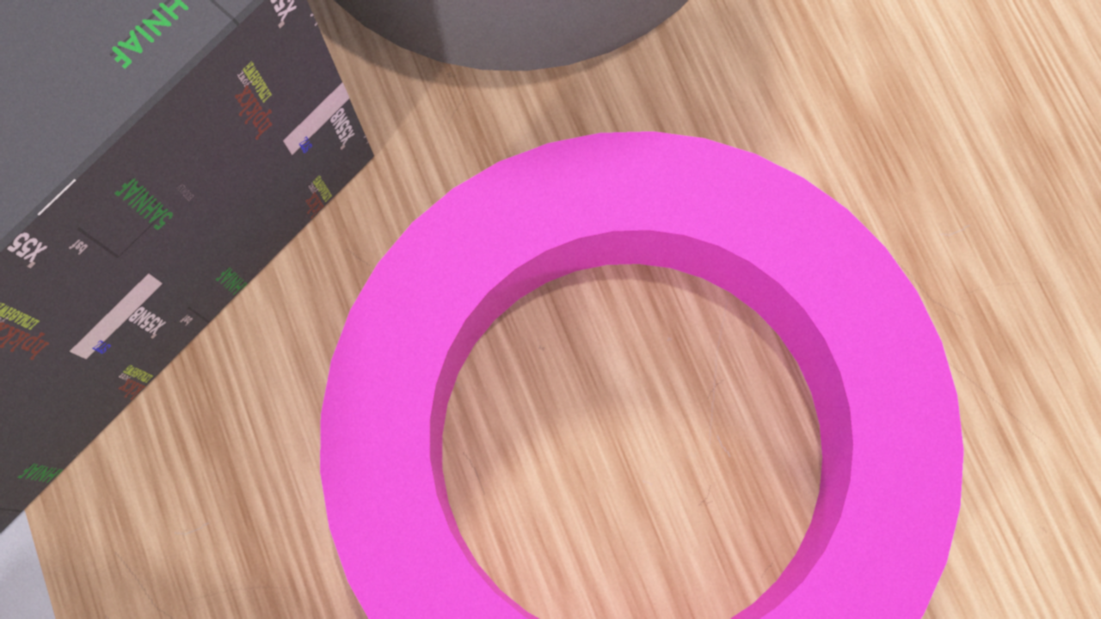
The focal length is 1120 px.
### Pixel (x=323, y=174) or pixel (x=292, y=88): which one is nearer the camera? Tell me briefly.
pixel (x=292, y=88)

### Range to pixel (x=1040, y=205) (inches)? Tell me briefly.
9.3 inches from the camera.

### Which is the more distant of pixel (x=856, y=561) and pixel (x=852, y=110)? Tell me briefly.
That's pixel (x=852, y=110).

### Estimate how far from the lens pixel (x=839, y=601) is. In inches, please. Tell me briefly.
That's 7.7 inches.

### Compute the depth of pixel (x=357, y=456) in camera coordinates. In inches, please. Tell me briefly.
It's 7.9 inches away.

